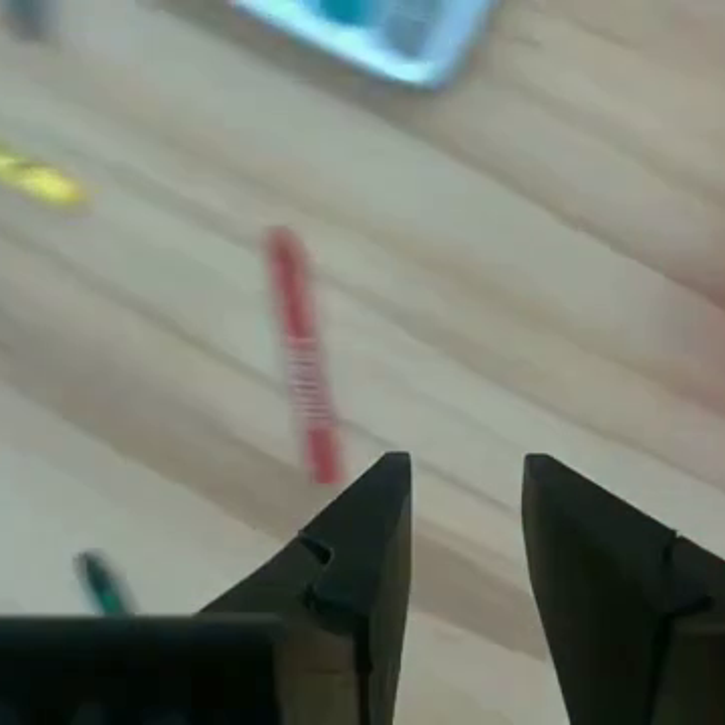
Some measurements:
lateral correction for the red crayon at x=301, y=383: Left: 49 mm
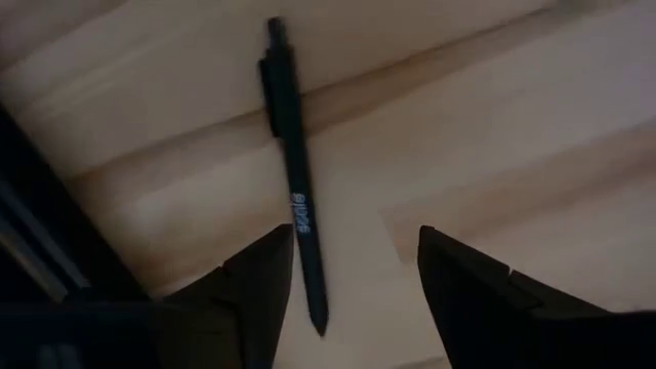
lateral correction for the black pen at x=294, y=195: Left: 25 mm
